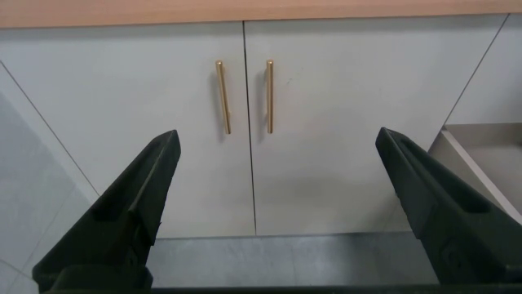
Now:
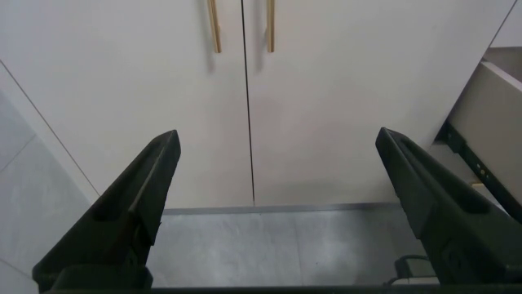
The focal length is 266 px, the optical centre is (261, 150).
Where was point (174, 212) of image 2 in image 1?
[184, 238]
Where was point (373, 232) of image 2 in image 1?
[360, 256]
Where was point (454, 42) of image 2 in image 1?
[418, 122]
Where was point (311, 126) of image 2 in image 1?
[304, 178]
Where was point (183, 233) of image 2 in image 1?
[193, 257]
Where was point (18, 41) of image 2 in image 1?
[71, 127]
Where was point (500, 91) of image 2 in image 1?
[455, 160]
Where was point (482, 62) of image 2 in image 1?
[442, 130]
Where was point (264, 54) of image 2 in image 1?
[265, 132]
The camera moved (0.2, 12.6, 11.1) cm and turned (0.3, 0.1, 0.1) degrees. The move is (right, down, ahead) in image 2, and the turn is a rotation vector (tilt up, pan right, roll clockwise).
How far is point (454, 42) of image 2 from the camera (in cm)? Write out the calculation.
Match in image 1: (418, 122)
Lens distortion: small
Without the rotation = (418, 122) rotated by (-0.3, -0.1, -0.1) degrees = (417, 123)
Shift in y = 123 − 42 = 81 px
Pixels from centre = 123 − 150 = -27 px
Depth = (focal length × move down − pixels from centre × move ahead) / shift = (266 × 12.6 − (-27) × 11.1) / 81 = (3351.6 − (-299.7)) / 81 = 3651.3 / 81 = 45.1 cm
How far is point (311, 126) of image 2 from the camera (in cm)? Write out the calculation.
Match in image 1: (304, 178)
Lens distortion: small
Without the rotation = (304, 178) rotated by (-0.3, -0.1, -0.1) degrees = (304, 179)
Shift in y = 179 − 126 = 53 px
Pixels from centre = 179 − 150 = 29 px
Depth = (focal length × move down − pixels from centre × move ahead) / shift = (266 × 12.6 − 29 × 11.1) / 53 = (3351.6 − 321.9) / 53 = 3029.7 / 53 = 57.2 cm
